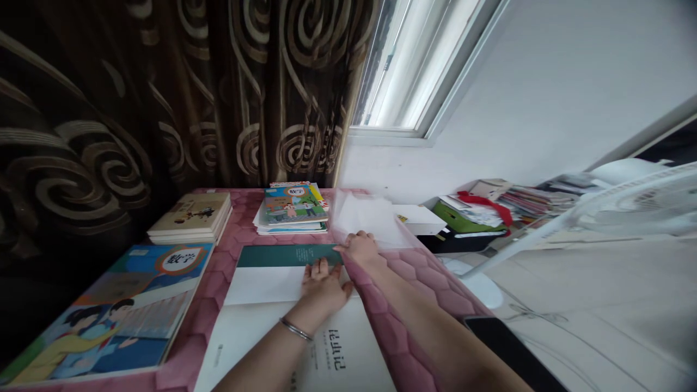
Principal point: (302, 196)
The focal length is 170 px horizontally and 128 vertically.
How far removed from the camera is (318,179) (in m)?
0.869

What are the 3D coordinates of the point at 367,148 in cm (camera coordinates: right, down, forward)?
(33.7, -32.8, 89.1)

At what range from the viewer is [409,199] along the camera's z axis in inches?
47.72

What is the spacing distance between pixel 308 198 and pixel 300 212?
0.331 feet

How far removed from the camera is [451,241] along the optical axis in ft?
3.888

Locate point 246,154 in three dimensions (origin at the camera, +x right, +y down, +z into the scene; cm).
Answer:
(-21.6, -21.0, 65.8)

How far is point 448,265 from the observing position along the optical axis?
1191 mm

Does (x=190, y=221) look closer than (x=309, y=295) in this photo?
No

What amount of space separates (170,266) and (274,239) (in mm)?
249

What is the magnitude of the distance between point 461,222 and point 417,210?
13.40 inches

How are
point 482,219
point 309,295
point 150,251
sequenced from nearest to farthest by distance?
point 309,295, point 150,251, point 482,219

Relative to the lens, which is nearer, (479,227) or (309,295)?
(309,295)

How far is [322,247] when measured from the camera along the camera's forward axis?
18.98 inches

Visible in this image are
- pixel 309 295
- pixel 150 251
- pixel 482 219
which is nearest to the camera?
pixel 309 295

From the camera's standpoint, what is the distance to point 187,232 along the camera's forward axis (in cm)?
42.8

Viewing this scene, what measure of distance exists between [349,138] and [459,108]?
20.79 inches

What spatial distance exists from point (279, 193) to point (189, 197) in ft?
0.998

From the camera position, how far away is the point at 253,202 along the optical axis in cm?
68.8

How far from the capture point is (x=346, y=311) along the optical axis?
316mm

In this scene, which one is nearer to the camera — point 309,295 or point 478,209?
point 309,295

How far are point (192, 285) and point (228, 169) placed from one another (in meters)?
0.577

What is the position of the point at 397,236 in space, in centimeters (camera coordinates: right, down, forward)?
(29.1, 16.7, 52.9)

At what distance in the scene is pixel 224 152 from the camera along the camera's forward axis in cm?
71.0
